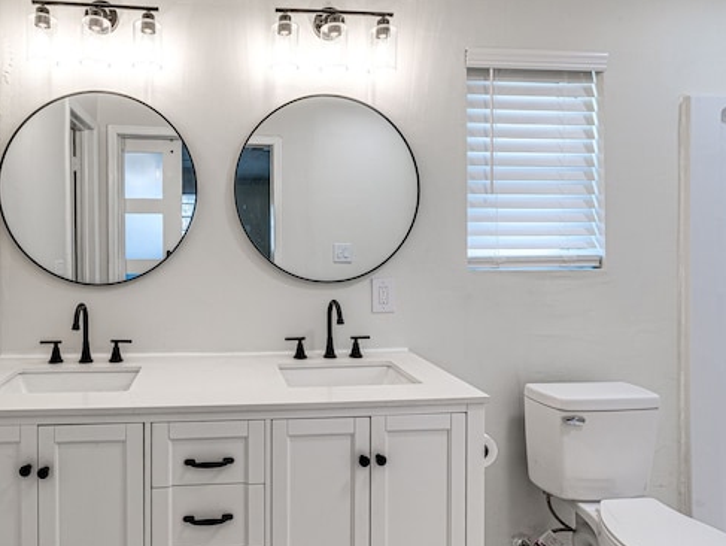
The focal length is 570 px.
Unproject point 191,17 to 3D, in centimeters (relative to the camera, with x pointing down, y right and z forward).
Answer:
(-91, -61, 202)

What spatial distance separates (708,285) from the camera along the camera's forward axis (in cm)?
229

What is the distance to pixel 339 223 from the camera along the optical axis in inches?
82.4

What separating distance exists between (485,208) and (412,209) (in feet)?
0.99

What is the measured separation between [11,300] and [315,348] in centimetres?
107

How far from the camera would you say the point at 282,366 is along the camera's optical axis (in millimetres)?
1941

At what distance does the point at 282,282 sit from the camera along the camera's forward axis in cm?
208

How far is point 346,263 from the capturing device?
2.10 metres

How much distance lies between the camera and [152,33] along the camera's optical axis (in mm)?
1929

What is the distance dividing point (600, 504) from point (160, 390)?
56.5 inches

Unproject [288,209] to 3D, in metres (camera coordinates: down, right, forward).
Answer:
(-0.23, -0.27, 2.06)

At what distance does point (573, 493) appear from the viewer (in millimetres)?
1981

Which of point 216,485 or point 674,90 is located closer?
point 216,485

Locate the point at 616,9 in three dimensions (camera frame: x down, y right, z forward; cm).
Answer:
(-102, 97, 228)

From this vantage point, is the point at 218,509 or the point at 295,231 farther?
the point at 295,231

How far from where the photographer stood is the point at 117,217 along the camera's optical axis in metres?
1.97

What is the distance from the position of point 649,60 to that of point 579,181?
1.78 ft

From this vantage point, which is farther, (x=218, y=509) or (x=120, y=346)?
(x=120, y=346)

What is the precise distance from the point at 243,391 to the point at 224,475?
22cm

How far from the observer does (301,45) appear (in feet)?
6.82

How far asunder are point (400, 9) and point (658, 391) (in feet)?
5.79
